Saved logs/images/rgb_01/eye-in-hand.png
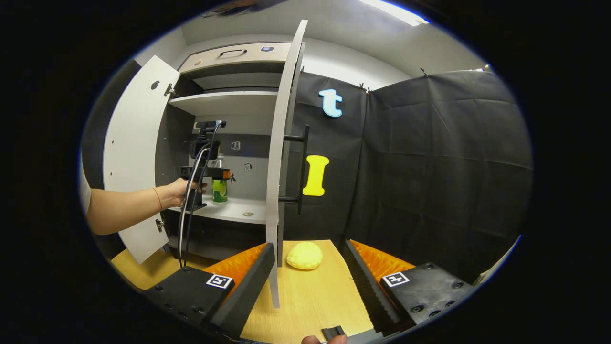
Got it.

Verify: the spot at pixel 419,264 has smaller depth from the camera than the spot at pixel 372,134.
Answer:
Yep.
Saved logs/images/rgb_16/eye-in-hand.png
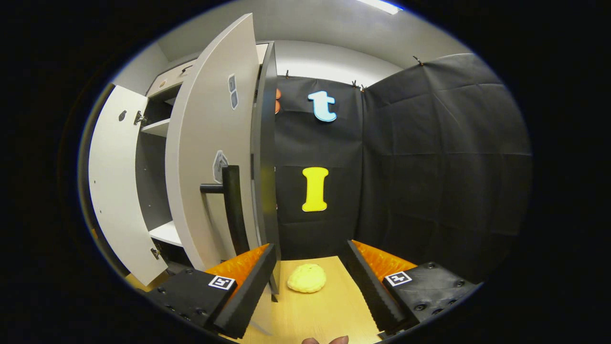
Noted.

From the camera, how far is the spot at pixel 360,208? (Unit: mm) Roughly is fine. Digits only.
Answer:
998
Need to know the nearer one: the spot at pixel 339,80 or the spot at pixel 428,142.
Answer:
spot at pixel 428,142
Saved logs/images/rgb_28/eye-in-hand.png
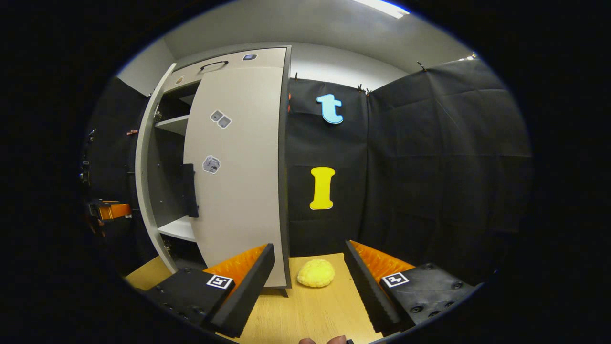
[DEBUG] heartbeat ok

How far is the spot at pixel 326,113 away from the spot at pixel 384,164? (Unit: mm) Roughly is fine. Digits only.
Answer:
552
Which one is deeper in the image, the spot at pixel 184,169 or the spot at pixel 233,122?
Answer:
spot at pixel 233,122
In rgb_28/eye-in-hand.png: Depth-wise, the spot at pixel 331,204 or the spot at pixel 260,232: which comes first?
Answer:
spot at pixel 260,232
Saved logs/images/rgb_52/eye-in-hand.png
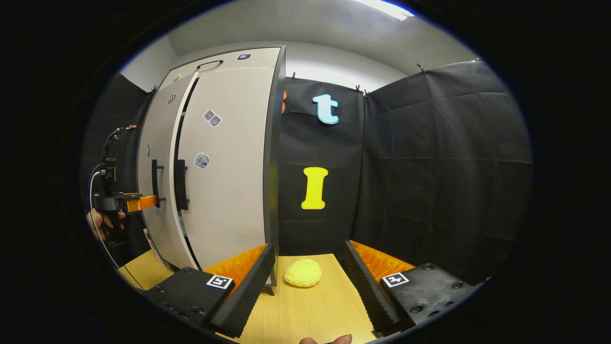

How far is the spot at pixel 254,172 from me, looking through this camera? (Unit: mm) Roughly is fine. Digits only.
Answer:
350
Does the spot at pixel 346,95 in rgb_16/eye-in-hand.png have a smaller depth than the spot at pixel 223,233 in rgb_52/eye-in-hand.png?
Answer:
Nope.
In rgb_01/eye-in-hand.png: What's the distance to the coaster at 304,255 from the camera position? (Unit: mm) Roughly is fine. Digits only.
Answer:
603
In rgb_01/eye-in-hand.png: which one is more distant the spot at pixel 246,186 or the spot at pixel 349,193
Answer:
spot at pixel 349,193
